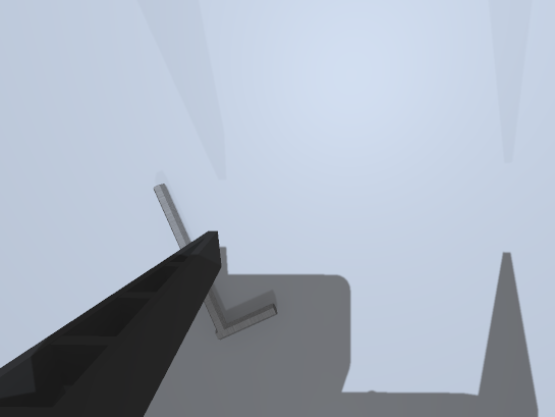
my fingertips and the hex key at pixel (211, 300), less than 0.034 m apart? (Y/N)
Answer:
N.
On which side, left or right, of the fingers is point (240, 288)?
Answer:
Left.
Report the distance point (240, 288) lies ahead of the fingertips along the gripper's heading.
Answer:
15 mm.
